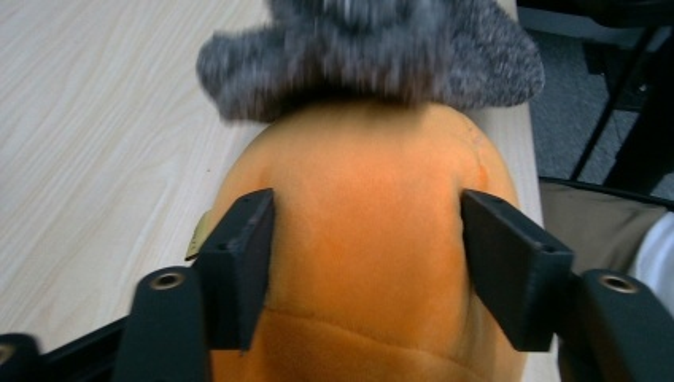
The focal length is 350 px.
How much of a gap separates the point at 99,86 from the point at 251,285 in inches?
11.33

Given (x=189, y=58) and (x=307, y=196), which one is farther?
(x=189, y=58)

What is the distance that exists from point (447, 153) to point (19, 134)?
0.311m

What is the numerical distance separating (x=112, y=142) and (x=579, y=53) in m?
1.497

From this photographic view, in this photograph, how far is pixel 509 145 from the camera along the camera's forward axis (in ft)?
0.742

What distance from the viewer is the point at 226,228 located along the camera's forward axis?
0.249ft

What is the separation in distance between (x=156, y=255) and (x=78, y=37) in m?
0.255

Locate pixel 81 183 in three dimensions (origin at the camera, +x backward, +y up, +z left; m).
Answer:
(-0.227, 0.005, 0.169)

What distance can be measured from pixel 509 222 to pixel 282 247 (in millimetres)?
56

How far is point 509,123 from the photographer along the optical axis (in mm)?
236

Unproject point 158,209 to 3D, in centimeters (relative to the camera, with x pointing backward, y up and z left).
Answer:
(-21.3, -1.1, 11.1)

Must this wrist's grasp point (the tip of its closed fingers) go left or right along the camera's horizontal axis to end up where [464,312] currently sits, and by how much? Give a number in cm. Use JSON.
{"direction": "right", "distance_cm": 2.3}

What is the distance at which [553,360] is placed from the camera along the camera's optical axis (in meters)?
0.156

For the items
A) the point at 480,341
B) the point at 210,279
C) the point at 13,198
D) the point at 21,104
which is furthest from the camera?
the point at 21,104

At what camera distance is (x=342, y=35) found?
0.333ft

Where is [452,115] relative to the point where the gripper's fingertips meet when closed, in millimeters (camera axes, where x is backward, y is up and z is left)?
(-1, 33, -29)

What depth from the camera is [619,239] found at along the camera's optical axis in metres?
0.294

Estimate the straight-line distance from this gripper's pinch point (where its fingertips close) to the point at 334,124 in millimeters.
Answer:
32

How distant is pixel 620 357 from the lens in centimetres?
4.9

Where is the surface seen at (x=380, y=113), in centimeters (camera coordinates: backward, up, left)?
(-10.7, 2.4, -1.3)

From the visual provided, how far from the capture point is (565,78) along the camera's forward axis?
3.832ft

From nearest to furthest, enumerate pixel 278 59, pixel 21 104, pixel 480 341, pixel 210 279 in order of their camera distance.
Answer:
pixel 210 279 → pixel 480 341 → pixel 278 59 → pixel 21 104

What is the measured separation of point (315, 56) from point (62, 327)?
191mm

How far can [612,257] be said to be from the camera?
0.289 metres

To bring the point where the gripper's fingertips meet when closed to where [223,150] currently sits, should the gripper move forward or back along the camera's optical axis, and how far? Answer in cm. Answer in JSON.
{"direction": "forward", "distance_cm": 12.2}

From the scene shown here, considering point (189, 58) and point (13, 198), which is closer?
point (13, 198)
